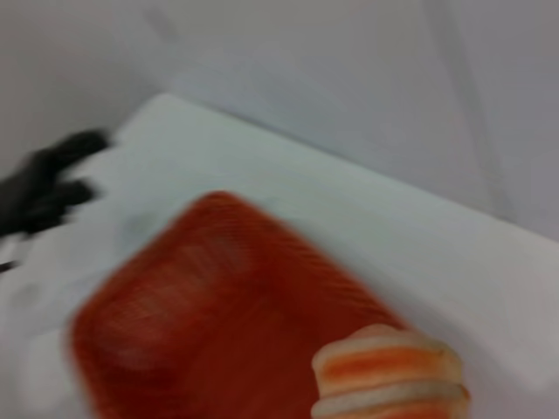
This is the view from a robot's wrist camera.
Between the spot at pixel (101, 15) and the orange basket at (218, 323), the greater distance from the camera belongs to the spot at pixel (101, 15).
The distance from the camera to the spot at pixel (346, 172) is 58 centimeters.
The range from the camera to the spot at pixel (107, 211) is 74 centimeters.
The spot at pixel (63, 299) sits 69 centimeters from the camera.
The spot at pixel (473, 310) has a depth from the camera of 43 centimeters.
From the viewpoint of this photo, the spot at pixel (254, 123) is 70 centimeters away.
